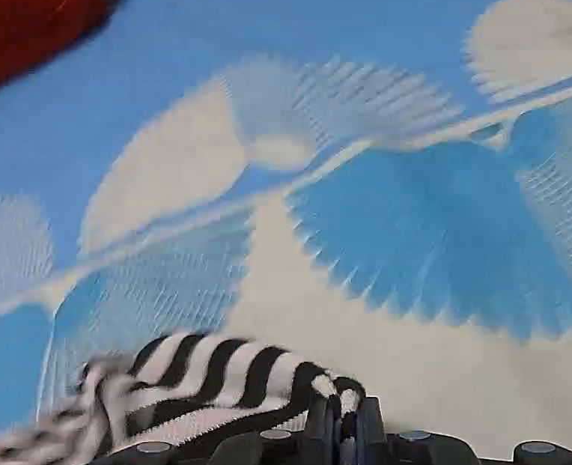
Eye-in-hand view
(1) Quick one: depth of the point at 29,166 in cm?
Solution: 51.0
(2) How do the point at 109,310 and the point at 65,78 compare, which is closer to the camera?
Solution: point at 109,310
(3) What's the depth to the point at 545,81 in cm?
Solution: 33.7
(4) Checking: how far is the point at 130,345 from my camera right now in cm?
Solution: 30.2
